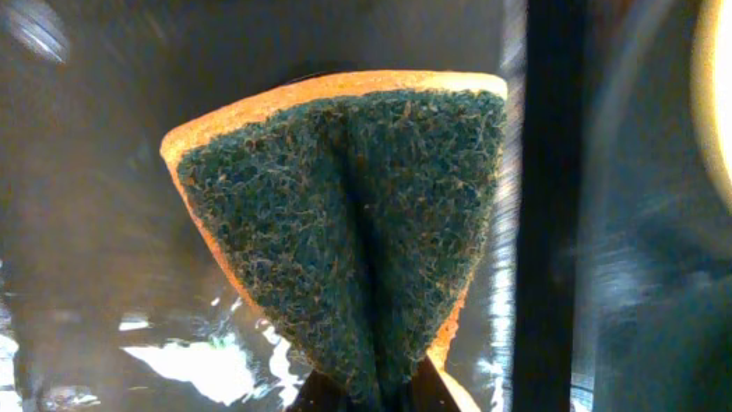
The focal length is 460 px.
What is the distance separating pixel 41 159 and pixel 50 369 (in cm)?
6.9

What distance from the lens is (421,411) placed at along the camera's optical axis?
63mm

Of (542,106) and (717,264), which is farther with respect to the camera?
(717,264)

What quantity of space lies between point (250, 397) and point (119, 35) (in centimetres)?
12.9

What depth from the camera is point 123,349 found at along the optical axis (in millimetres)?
153

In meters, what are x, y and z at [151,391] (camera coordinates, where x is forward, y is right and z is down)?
(0.157, -0.074, 0.064)

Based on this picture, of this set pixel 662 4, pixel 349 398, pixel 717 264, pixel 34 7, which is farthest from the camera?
pixel 717 264

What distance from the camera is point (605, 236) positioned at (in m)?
0.179

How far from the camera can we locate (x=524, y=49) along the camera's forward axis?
0.161 m

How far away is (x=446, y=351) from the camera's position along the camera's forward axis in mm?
174

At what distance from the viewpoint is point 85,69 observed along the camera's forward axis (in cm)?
14.1

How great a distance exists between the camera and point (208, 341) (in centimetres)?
15.8

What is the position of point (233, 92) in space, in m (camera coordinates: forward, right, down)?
(0.150, -0.044, -0.037)

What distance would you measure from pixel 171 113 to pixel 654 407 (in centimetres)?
22.5

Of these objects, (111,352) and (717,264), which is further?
(717,264)

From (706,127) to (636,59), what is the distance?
0.142 ft

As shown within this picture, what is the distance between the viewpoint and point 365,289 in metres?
0.077

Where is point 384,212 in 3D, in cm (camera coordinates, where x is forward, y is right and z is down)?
(7.4, 0.3, 0.1)

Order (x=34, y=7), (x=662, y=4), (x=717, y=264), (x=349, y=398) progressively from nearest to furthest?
(x=349, y=398) → (x=34, y=7) → (x=662, y=4) → (x=717, y=264)

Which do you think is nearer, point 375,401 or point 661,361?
point 375,401

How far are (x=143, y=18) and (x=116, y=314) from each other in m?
0.097

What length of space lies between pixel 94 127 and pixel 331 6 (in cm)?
8.6

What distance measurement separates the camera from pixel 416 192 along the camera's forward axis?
7.3 cm
